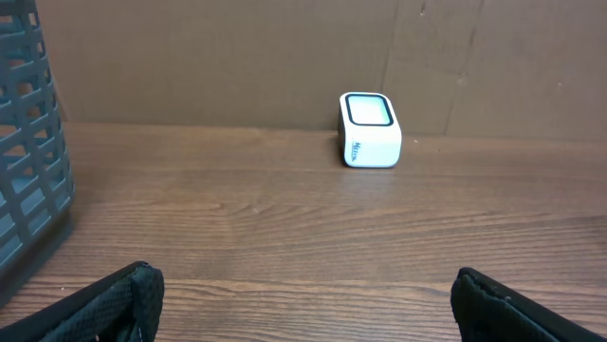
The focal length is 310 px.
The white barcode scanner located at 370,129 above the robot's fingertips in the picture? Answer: yes
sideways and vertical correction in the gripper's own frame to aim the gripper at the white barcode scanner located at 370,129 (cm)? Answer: 10.1 to the right / 7.9 down
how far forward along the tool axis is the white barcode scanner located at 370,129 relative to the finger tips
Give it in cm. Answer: 38.6
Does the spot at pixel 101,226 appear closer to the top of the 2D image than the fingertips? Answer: yes
